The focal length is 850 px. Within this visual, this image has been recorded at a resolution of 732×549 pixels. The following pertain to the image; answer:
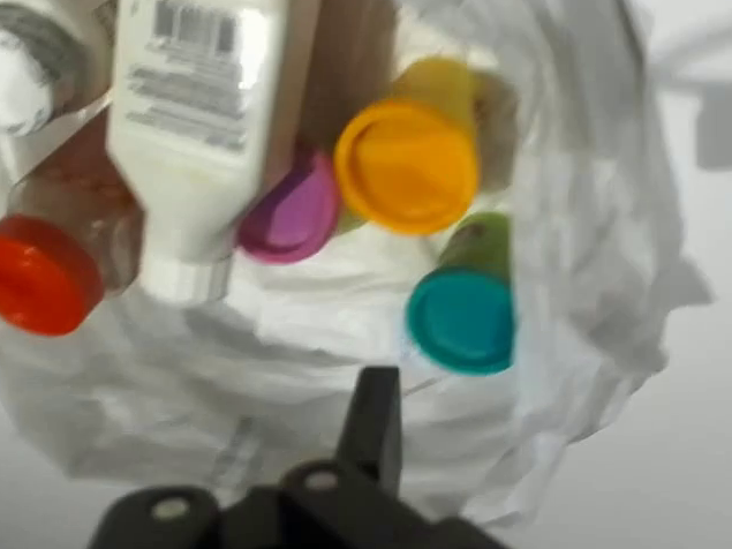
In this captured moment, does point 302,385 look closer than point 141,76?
No

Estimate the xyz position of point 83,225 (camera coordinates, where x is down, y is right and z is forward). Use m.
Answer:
(-0.017, -0.099, 0.315)

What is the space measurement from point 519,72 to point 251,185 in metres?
0.10

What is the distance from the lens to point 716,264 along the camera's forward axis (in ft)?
1.14

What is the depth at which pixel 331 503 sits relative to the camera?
112 mm

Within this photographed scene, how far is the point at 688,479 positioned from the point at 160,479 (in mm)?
270

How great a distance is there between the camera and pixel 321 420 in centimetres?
43.0

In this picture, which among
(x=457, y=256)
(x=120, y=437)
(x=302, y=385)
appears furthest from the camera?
(x=302, y=385)

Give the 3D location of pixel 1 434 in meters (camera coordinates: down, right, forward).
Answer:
(0.110, -0.248, 0.619)

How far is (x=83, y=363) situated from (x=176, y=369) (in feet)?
0.16

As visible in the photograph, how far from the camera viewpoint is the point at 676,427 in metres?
0.42

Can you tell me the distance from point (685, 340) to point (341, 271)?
0.539 ft

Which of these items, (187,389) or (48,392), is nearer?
(48,392)

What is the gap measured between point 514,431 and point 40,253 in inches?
7.26

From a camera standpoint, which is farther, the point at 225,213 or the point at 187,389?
the point at 187,389

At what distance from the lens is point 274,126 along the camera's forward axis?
292 mm

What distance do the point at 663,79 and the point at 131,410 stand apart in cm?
26.3

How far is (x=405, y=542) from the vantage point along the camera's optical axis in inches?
3.76

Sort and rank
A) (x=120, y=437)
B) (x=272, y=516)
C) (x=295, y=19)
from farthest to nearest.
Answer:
(x=120, y=437)
(x=295, y=19)
(x=272, y=516)

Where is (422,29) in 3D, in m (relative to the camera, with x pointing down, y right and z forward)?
(-0.092, 0.022, 0.317)

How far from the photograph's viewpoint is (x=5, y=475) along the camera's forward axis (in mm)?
658

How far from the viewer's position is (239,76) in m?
0.28

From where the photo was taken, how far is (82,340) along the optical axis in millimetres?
389
